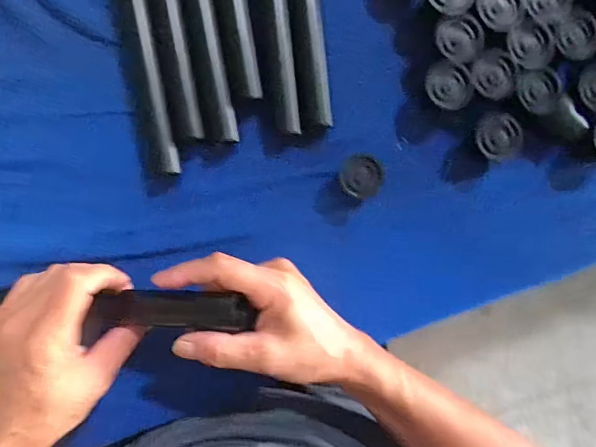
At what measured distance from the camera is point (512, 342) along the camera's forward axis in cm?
106.5

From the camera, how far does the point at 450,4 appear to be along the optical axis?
0.32 metres

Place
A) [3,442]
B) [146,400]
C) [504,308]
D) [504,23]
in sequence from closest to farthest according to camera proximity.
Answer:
[3,442]
[504,23]
[146,400]
[504,308]

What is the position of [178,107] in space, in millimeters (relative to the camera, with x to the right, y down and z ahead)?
(-94, -92, 337)

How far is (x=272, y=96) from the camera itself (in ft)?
1.12

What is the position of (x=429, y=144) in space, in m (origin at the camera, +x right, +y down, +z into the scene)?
(0.110, -0.066, 0.352)

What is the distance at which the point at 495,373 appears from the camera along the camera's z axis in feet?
3.55

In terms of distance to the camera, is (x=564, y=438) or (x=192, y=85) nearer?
(x=192, y=85)

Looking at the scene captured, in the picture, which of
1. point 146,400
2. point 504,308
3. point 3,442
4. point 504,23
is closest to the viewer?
point 3,442

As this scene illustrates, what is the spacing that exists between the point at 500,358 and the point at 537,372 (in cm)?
11.5

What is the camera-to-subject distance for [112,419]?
384 mm

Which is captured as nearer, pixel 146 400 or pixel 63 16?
pixel 63 16

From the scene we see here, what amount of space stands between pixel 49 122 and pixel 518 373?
3.813 ft

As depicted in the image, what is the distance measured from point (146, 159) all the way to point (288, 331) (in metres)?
0.19

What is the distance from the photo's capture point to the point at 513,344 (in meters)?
1.07

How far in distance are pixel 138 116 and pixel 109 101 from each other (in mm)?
28

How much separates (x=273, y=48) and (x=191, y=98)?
0.07 meters

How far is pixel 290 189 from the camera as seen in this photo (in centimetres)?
35.9

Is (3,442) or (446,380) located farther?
(446,380)

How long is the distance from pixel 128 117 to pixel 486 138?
0.944 ft

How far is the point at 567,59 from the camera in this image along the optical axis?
1.056 ft

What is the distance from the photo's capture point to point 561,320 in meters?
1.05

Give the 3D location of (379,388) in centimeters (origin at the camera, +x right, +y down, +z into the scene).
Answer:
(5.9, 12.0, 30.6)
